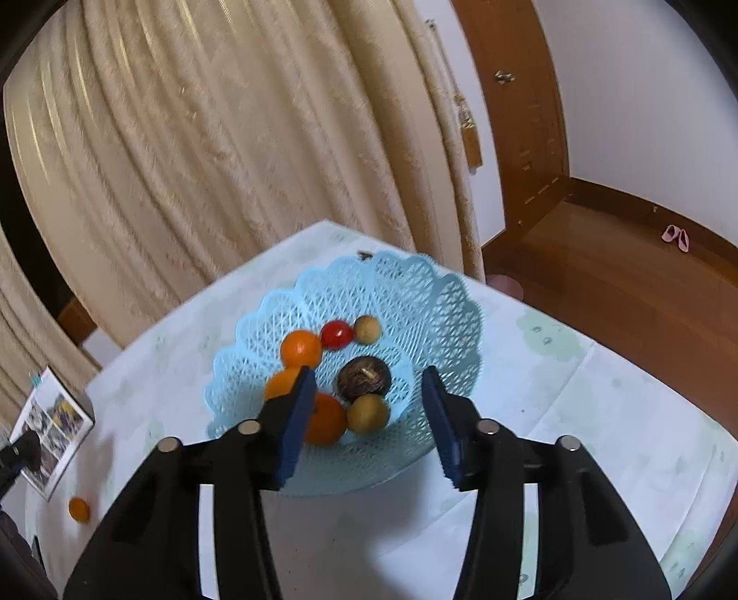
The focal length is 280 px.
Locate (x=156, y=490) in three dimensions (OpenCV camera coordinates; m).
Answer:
(-0.053, 0.048, 0.045)

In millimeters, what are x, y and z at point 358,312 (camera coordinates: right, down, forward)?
(-7, 10, 271)

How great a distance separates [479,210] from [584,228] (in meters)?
0.953

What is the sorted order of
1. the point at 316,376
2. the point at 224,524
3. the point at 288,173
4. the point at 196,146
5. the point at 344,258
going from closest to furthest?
1. the point at 224,524
2. the point at 316,376
3. the point at 344,258
4. the point at 196,146
5. the point at 288,173

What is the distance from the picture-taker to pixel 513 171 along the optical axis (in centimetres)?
124.5

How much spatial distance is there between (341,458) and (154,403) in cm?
30.5

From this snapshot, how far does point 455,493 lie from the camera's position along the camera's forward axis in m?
0.135

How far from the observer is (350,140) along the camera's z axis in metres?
0.685

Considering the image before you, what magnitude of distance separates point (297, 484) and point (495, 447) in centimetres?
11.1

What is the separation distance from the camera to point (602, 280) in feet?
3.577

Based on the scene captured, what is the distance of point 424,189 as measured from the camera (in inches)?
31.62

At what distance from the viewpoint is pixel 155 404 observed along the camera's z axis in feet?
0.944

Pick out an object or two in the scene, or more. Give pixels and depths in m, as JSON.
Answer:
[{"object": "dark brown fruit", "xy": [363, 379], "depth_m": 0.194}, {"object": "red tomato", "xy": [337, 335], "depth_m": 0.246}, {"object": "basket", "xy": [415, 296], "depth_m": 0.237}]

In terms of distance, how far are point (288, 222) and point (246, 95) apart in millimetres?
386

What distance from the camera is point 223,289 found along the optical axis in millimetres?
447

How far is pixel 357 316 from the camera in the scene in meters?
0.270

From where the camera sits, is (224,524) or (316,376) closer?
(224,524)

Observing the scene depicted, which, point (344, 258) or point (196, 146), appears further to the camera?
point (196, 146)
